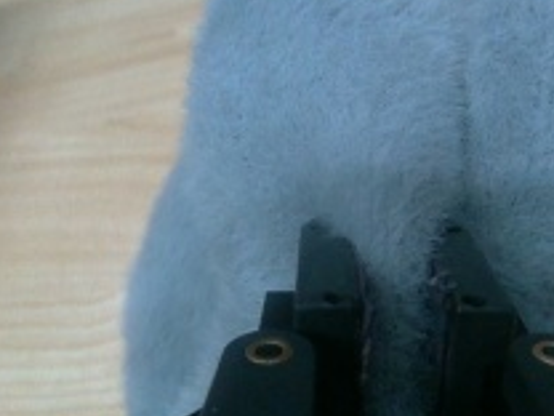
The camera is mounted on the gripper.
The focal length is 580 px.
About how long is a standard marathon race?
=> A standard marathon is about 42.2 kilometres long.
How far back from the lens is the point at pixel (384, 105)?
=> 11.1 cm
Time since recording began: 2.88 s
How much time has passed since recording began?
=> 2.88 seconds
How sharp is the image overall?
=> Slightly blurry and low-resolution
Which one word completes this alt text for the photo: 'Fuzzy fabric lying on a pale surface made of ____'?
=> Wood
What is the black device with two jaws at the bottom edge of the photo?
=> Gripper
